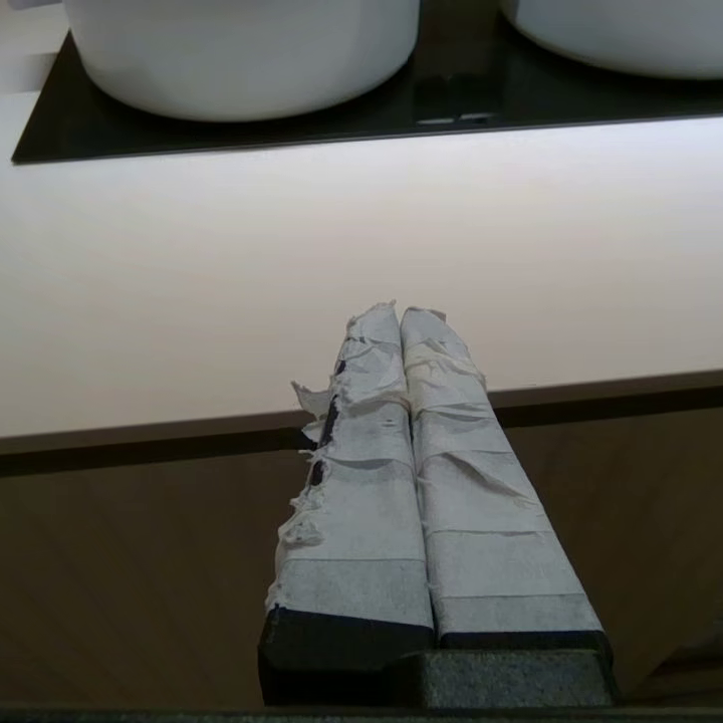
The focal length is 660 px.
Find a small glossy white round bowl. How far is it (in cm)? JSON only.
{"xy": [194, 58], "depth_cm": 50.3}
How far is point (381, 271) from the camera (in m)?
0.428
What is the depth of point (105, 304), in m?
0.414
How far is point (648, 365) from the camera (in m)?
0.367
